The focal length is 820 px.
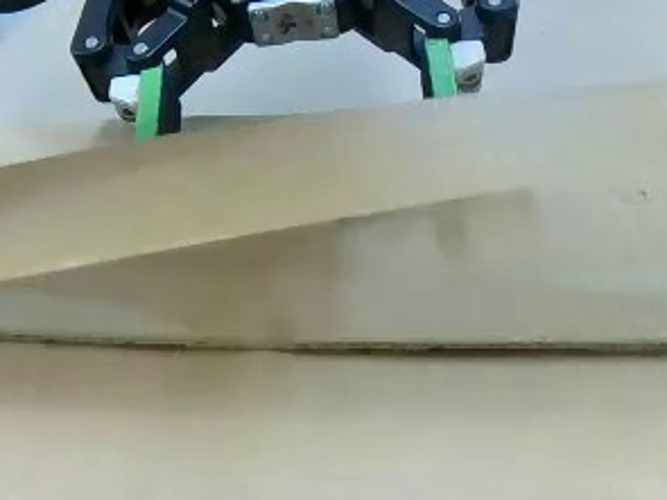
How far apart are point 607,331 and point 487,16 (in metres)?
0.11

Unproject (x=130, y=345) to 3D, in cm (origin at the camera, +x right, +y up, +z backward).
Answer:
(-5.3, -2.4, -20.9)

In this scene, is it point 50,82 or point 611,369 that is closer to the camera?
point 611,369

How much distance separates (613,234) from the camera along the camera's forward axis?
243 millimetres

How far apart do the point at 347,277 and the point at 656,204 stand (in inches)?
4.27

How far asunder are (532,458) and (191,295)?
10.3 centimetres

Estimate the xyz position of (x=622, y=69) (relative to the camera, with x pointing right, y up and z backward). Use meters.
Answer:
(0.213, 0.136, -0.575)

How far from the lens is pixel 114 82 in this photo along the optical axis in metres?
0.27

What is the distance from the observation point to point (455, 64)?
25.2 centimetres

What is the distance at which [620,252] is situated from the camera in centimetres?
23.6

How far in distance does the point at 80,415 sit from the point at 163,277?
51 mm

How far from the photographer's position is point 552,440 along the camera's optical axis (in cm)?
17.4

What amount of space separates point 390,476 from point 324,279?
7.6 centimetres

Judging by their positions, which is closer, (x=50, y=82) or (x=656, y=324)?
(x=656, y=324)

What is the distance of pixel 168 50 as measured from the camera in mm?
270

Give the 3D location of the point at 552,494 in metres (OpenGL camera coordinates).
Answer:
(0.045, -0.049, -0.158)

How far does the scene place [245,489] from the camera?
15.9cm

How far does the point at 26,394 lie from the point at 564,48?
1.699 feet

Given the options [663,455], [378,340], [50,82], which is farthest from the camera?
[50,82]

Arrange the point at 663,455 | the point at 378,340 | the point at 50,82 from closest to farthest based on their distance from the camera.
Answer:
1. the point at 663,455
2. the point at 378,340
3. the point at 50,82

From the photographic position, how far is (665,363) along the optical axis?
19.8cm

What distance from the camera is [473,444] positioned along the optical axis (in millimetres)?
170
